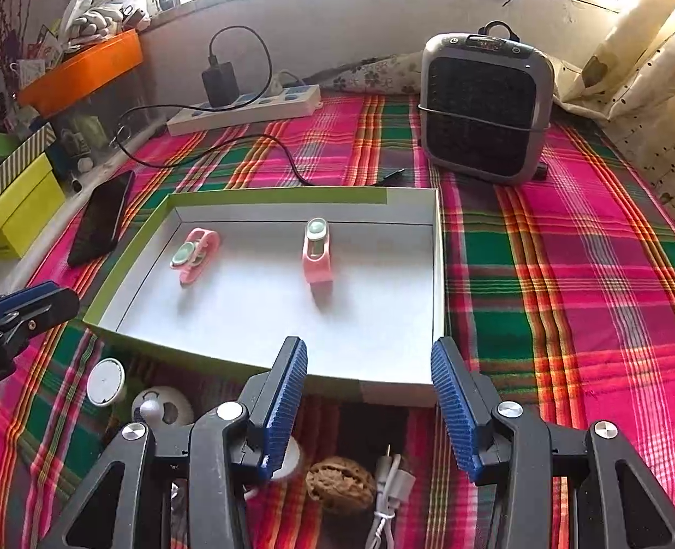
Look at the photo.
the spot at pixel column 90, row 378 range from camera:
168 millimeters
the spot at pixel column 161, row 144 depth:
477 millimeters
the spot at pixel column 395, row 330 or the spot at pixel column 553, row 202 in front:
the spot at pixel column 395, row 330
